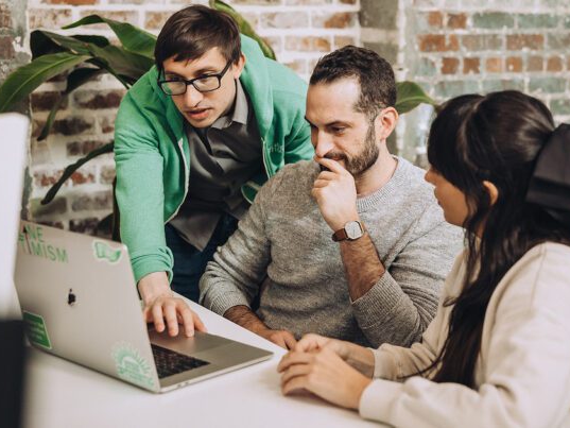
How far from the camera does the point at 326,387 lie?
1321 millimetres

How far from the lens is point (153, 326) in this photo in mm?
1783

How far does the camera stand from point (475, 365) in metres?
1.32

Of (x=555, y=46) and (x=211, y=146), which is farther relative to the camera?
(x=555, y=46)

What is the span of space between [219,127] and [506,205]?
4.06ft

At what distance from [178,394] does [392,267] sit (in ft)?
2.41

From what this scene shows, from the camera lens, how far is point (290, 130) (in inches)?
97.5

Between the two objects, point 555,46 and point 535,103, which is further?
point 555,46

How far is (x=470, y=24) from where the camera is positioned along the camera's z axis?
3.46 m

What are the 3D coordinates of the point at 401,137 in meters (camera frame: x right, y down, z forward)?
(0.43, -0.28, 3.42)

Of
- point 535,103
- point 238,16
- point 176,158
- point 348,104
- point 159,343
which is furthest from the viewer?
point 238,16

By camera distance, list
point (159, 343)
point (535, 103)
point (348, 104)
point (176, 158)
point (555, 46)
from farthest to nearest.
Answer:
1. point (555, 46)
2. point (176, 158)
3. point (348, 104)
4. point (159, 343)
5. point (535, 103)

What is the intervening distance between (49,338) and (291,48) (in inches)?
81.2

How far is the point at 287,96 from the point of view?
2455mm

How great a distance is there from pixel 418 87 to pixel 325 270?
997mm

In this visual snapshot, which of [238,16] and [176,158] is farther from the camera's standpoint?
[238,16]

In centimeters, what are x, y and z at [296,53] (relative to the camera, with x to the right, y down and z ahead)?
(4, -60, 344)

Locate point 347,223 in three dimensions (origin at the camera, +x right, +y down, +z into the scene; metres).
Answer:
(0.13, 0.02, 1.94)

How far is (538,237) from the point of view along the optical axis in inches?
51.7

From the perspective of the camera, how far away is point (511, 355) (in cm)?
115

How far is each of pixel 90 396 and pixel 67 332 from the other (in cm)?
16

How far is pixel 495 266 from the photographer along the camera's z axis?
4.34ft

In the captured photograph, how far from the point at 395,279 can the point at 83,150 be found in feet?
5.02
